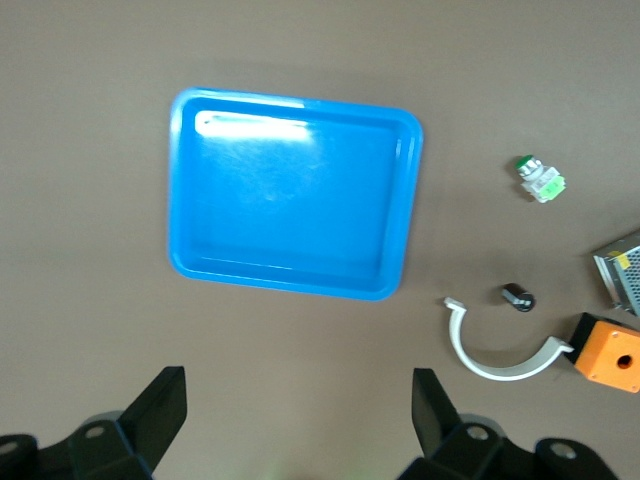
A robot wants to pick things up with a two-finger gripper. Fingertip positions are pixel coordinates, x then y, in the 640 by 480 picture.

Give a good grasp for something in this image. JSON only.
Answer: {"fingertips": [[516, 191], [551, 161]]}

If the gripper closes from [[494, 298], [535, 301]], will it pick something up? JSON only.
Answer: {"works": true}

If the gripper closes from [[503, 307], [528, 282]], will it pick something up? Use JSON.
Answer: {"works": true}

